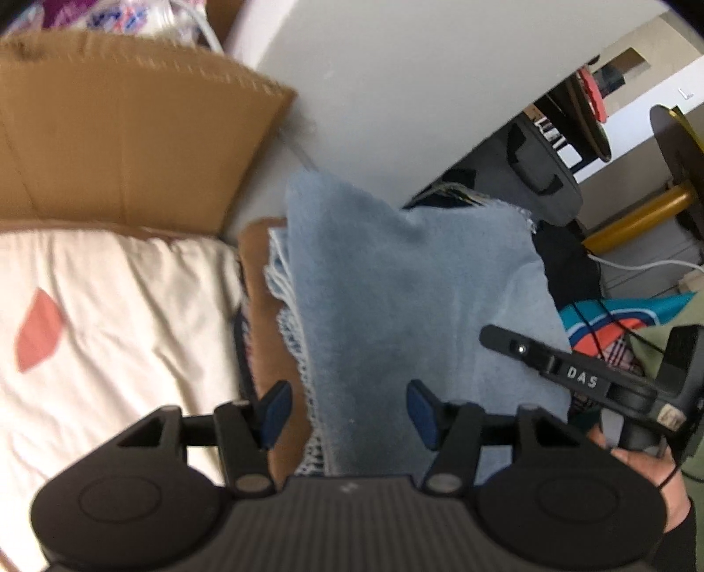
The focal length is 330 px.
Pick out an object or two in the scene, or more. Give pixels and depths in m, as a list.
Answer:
- white wall (396, 79): 0.213 m
- cream quilt (110, 317): 0.228 m

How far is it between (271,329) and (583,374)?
0.199 metres

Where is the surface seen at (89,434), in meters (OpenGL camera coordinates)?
(-0.213, -0.101, -0.185)

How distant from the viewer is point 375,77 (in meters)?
0.209

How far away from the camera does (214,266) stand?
0.295m

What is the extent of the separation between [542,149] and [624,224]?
54.5cm

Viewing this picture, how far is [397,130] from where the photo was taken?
266 millimetres

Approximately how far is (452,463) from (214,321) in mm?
258

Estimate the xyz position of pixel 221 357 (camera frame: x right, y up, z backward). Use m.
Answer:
(-0.115, -0.041, -0.268)

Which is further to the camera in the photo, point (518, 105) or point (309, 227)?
point (518, 105)

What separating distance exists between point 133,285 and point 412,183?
0.306m

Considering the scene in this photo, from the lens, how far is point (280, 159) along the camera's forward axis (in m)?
0.272

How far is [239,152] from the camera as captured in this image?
8.52 inches

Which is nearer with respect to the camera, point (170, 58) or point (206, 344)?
point (170, 58)

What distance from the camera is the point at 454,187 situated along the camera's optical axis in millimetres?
521

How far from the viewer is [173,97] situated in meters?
0.154

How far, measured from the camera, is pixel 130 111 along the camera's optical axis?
6.05 inches

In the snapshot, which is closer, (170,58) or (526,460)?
(526,460)
